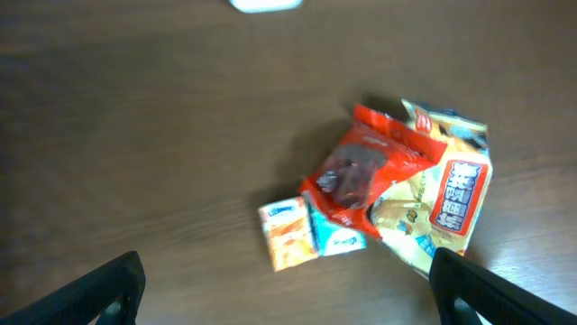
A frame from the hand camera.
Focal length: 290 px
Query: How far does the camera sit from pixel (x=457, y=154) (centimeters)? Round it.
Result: The depth is 31 cm.
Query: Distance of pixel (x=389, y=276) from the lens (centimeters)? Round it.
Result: The camera is 35 cm from pixel (x=389, y=276).
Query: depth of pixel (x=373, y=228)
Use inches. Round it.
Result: Pixel (x=373, y=228) sits about 12 in away.
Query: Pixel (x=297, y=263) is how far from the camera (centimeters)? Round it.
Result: It's 33 cm away.
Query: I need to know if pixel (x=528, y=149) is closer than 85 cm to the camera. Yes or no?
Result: yes
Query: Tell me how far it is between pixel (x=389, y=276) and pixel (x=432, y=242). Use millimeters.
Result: 74 mm
